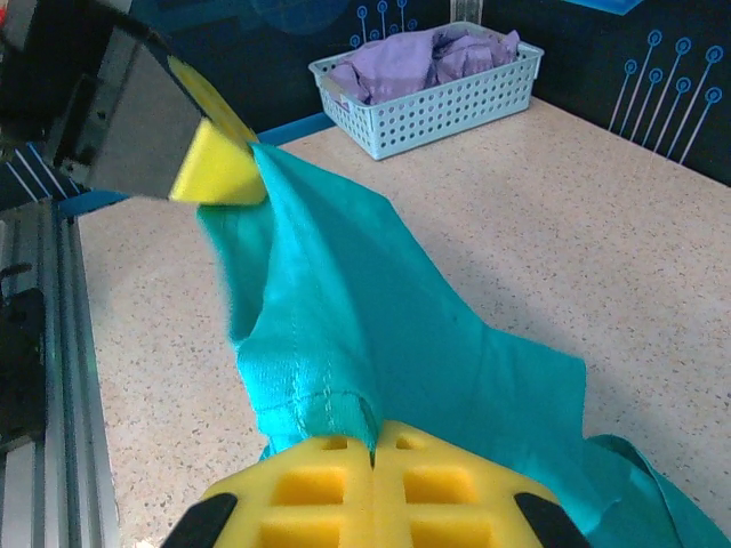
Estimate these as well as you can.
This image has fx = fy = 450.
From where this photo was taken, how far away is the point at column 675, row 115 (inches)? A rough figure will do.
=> It's 22 inches away.
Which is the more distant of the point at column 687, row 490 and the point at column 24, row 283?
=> The point at column 24, row 283, by depth.
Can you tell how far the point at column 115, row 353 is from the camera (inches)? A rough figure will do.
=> It's roughly 17 inches from the lens.
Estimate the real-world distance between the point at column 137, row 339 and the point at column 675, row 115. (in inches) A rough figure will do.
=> They're about 26 inches apart.
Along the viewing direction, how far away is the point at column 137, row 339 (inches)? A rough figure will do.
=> Approximately 17 inches.
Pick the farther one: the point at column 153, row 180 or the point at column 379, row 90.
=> The point at column 379, row 90.
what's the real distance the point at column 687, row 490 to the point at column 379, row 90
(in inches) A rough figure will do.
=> Straight line: 23 inches.
